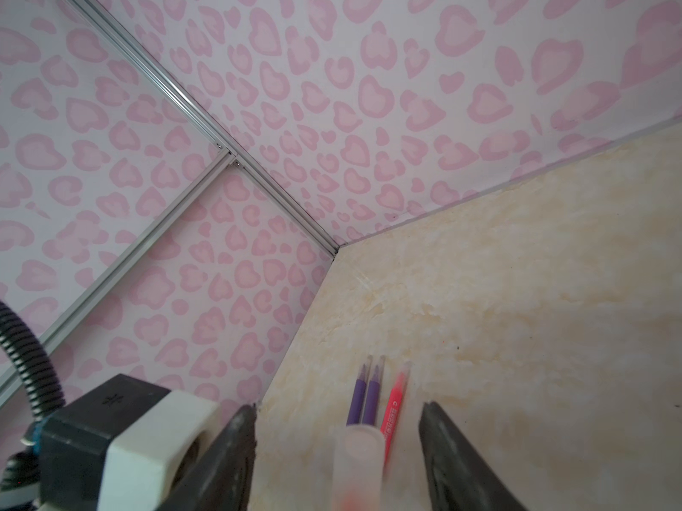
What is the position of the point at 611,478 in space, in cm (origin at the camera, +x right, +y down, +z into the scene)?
(20.0, 15.5, 21.4)

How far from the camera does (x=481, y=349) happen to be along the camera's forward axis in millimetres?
347

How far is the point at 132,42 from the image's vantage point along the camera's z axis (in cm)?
65.9

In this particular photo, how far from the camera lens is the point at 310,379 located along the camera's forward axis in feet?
1.823

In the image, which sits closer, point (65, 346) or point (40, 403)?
point (40, 403)

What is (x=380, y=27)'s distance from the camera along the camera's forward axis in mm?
446

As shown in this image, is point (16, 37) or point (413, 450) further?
point (16, 37)

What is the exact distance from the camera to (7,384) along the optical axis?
17.96 inches

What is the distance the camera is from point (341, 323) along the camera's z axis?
602 mm

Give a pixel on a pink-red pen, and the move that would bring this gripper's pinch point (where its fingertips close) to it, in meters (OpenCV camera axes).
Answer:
(394,407), offset (0.071, 0.134, 0.277)

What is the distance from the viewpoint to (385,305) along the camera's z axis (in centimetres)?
53.2

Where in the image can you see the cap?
(359,460)

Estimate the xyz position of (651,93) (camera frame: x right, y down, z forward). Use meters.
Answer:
(0.392, -0.193, 0.369)

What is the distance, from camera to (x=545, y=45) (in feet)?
1.249

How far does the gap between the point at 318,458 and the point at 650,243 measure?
47.0 cm

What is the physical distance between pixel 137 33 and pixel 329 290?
71.7cm

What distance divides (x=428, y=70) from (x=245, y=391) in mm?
748

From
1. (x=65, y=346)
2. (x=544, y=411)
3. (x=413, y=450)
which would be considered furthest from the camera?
(x=65, y=346)

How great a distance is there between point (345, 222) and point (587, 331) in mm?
605
